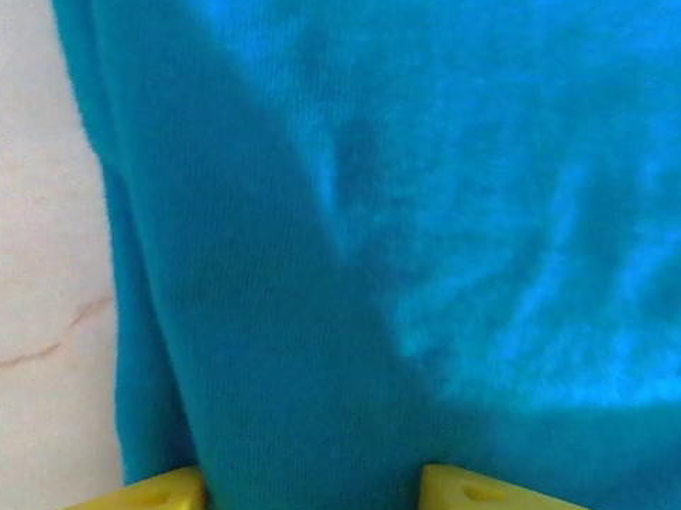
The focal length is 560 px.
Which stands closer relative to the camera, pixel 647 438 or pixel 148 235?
pixel 148 235

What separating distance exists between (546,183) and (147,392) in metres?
0.075

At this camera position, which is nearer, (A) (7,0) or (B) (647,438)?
(A) (7,0)

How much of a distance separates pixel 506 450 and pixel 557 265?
0.034 metres

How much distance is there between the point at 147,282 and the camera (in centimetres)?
8.8

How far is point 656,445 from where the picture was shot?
0.105 metres

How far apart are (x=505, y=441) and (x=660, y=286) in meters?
0.039

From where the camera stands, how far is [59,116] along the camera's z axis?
86 millimetres

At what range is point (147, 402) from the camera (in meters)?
0.090

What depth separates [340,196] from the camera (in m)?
0.089

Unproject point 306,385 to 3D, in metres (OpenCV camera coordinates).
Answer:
(-0.005, 0.021, 0.088)

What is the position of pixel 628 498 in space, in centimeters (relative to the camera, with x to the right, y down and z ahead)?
(5.6, 4.7, 10.7)

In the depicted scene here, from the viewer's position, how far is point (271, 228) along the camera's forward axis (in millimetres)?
85

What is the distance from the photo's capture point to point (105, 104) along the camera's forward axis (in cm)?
8.4

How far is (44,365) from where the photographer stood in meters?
0.089

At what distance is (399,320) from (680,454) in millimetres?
63

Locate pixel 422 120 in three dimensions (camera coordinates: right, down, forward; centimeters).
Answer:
(1.3, -2.1, 9.1)

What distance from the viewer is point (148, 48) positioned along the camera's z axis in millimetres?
78

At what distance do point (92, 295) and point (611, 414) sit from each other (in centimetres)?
9.3

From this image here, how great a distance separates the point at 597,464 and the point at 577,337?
0.026 meters

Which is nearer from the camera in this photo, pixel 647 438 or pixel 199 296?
pixel 199 296
